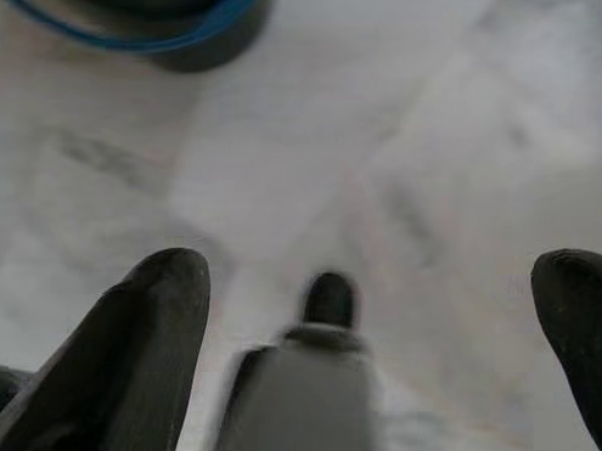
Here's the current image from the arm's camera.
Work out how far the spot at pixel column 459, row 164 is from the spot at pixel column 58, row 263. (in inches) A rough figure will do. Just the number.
23
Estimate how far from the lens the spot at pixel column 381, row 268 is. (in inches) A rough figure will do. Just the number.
26
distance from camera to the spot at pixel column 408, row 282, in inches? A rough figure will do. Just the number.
26
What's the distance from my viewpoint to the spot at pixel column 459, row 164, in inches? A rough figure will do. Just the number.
26
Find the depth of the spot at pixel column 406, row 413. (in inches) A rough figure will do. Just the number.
26
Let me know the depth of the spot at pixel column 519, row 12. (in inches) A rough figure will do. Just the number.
26
